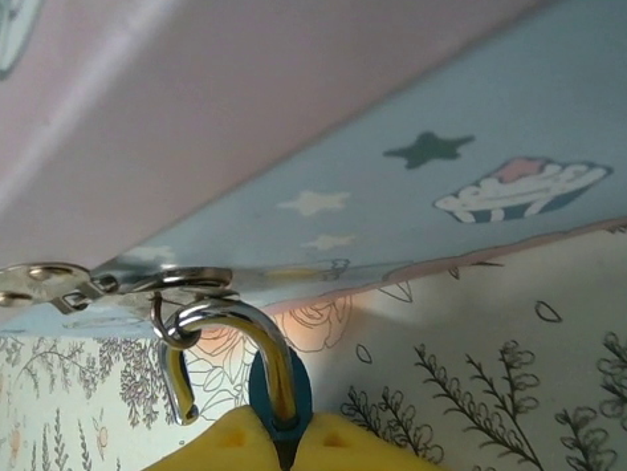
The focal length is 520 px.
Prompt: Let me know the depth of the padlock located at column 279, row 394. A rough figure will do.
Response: About 88mm

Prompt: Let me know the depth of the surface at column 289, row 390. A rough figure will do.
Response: About 89mm

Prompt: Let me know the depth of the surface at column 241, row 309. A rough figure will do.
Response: About 87mm

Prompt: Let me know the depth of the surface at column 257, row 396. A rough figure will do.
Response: About 95mm

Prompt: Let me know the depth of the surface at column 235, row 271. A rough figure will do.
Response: About 83mm

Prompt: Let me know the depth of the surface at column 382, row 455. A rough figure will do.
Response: About 75mm

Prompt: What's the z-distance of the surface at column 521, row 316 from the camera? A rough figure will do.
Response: About 84mm

